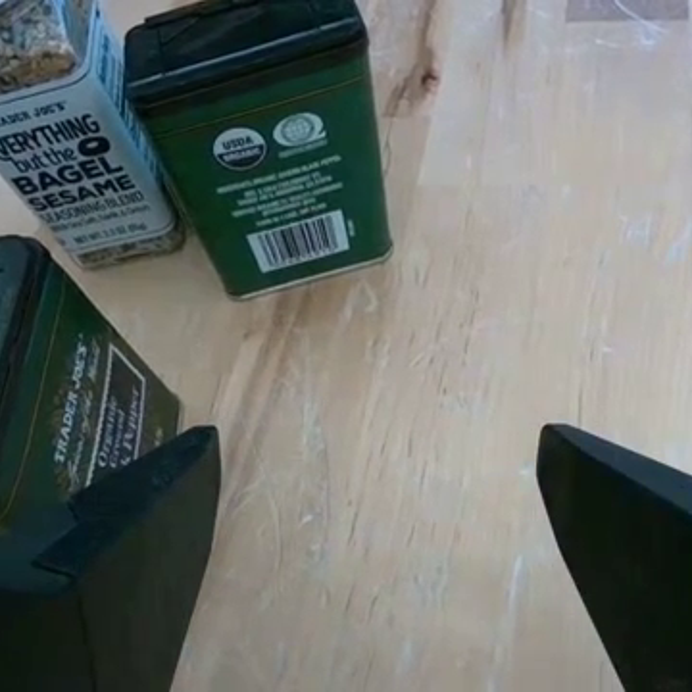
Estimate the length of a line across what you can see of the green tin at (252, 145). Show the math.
True size: about 5.6 cm
Endpoints: (160, 157), (377, 131)
Apparent size = sqrt((377 - 160)^2 + (157 - 131)^2) = 219 px
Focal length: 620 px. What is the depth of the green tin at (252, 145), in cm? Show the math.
Distance = focal length * true size / apparent size = 620 * 5.6 / 219 = 15.9 cm
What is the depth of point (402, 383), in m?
0.185
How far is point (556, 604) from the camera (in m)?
0.149
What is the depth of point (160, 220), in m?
0.211
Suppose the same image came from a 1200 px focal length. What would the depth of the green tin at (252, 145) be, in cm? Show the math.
Distance = focal length * true size / apparent size = 1200 * 5.6 / 219 = 30.7 cm
